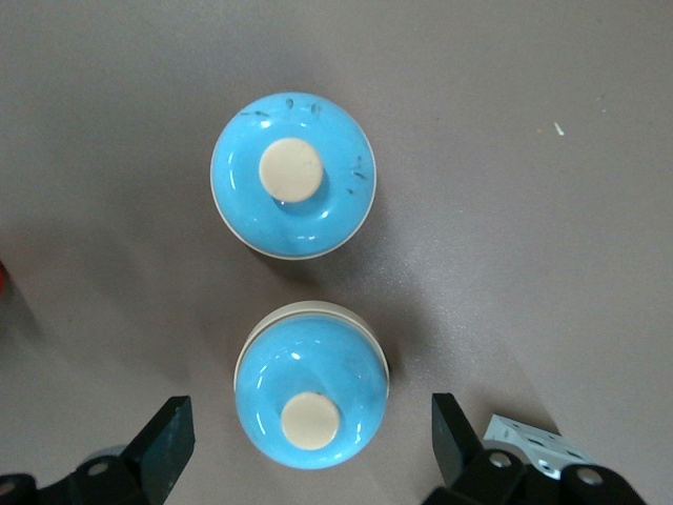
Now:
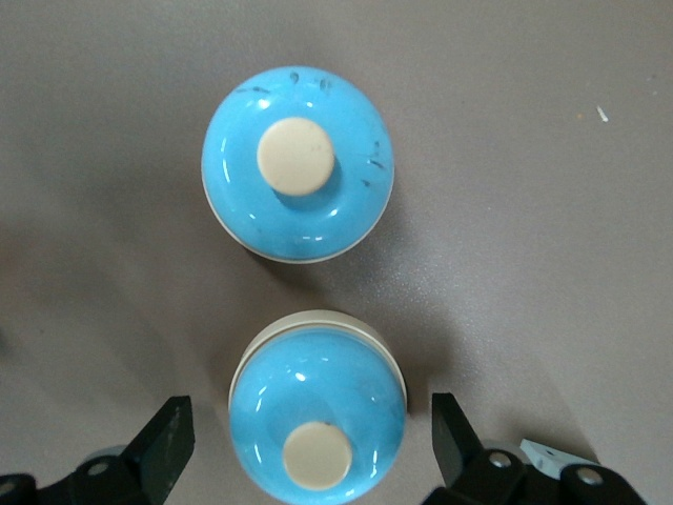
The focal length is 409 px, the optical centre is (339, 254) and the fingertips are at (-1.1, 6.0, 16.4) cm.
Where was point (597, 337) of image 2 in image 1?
[558, 324]
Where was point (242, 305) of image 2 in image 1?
[245, 295]
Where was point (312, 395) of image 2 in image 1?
[306, 371]
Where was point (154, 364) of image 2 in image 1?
[167, 347]
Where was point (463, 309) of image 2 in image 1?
[439, 300]
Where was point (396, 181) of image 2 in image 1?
[379, 188]
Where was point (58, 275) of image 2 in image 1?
[84, 270]
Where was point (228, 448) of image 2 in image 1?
[234, 415]
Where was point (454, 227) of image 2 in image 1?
[431, 228]
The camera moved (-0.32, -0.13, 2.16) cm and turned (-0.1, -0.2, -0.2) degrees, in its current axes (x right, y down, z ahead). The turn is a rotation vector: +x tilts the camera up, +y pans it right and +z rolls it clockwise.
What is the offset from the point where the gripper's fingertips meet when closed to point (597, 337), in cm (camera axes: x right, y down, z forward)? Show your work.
In image 1: (558, 324)
Lens distortion: small
Corrected for the turn = (558, 324) rotated by (0.1, 0.2, 0.2) degrees = (560, 324)
Disparity in x = 560 - 597 = -37 px
Pixels from centre = 560 - 339 = 221 px
Depth = (focal length * move right - pixels from centre * move ahead) / disparity = (409 * (-0.32) - 221 * 2.16) / (-37) = (-130.88 - 477.36) / (-37) = -608.24 / (-37) = 16.4 cm
Right of the camera: about 10.5 cm
Down from the camera: about 3.4 cm
From the fingertips = (right, down, depth) - fingertips = (10.5, 3.4, 16.4) - (-1.1, 6.0, 16.4) = (11.6, -2.6, 0.0) cm
Would the fingertips close on that exact spot? no
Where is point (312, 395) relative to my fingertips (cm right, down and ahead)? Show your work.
In image 1: (306, 371)
Lens distortion: small
Corrected for the turn = (306, 371) rotated by (0.1, 0.2, 0.2) degrees = (307, 370)
Disparity in y = 370 - 395 = -25 px
Pixels from centre = 370 - 254 = 116 px
Depth = (focal length * move down - pixels from centre * move ahead) / disparity = (409 * (-0.13) - 116 * 2.16) / (-25) = (-53.17 - 250.56) / (-25) = -303.73 / (-25) = 12.1 cm
Right of the camera = (x - centre x) * depth / focal length = (312 - 339) * 12.1 / 409 = -0.8 cm
Down from the camera = (y - centre y) * depth / focal length = (395 - 254) * 12.1 / 409 = 4.2 cm
From the fingertips = (right, down, depth) - fingertips = (-0.8, 4.2, 12.1) - (-1.1, 6.0, 16.4) = (0.3, -1.8, -4.3) cm
Would the fingertips close on that exact spot? no
